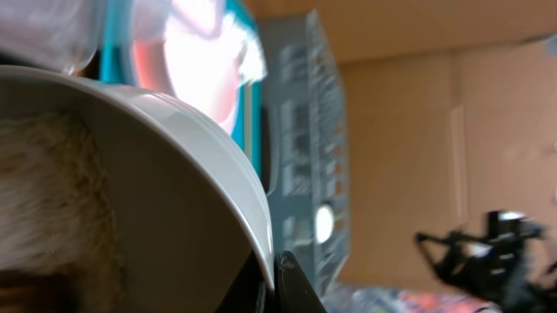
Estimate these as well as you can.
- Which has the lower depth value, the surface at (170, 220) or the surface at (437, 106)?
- The surface at (170, 220)
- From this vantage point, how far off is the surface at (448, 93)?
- About 1.042 meters
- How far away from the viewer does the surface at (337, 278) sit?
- About 1.076 meters
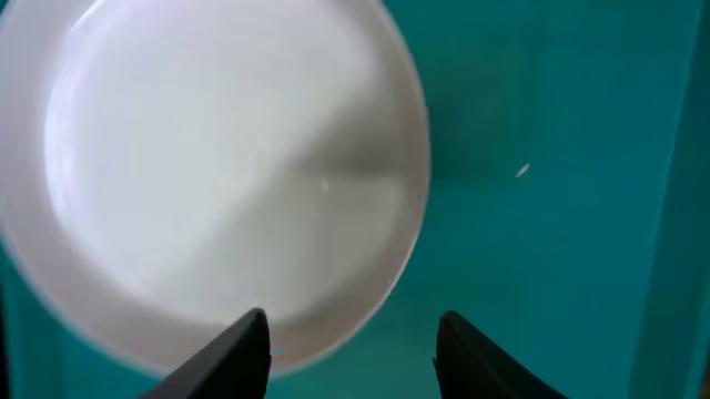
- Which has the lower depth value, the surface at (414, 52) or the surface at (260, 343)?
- The surface at (260, 343)
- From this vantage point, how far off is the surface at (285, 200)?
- About 0.150 meters
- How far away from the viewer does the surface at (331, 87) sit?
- About 0.140 meters
